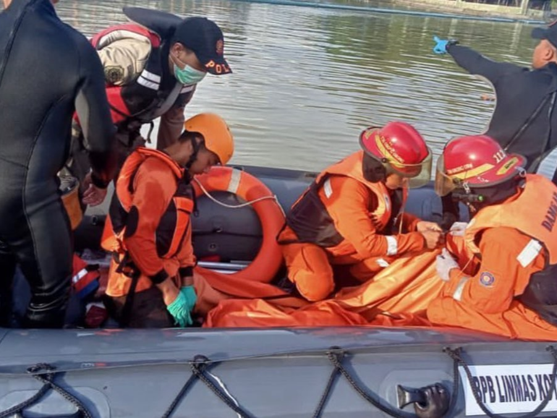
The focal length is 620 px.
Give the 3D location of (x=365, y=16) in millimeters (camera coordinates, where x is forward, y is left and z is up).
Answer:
(18655, -2599, 5755)

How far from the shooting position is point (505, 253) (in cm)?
188

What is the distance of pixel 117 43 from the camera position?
7.88 ft

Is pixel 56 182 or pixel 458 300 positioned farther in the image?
pixel 458 300

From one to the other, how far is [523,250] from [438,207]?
1.15 m

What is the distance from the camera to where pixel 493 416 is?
70.6 inches

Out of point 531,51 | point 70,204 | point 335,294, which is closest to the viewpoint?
point 70,204

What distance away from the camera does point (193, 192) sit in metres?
2.39

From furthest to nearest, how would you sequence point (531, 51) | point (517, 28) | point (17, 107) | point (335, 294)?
1. point (517, 28)
2. point (531, 51)
3. point (335, 294)
4. point (17, 107)

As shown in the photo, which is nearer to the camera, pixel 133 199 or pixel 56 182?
pixel 56 182

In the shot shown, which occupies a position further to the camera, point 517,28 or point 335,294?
point 517,28

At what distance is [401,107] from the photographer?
7.14m

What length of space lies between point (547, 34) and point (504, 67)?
23 centimetres

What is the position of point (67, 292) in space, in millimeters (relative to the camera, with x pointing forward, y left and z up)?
(1864, 645, -256)

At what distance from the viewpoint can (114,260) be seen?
2.12 meters

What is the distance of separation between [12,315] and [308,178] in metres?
1.69

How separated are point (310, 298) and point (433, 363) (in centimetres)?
69

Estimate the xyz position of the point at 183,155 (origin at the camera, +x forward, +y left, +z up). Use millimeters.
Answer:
(2116, 325, 184)

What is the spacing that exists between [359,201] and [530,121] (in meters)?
1.08

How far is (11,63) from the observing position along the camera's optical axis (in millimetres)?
1551

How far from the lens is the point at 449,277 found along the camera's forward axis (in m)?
2.21

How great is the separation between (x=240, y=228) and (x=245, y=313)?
66cm

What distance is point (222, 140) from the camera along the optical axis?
2.14 m
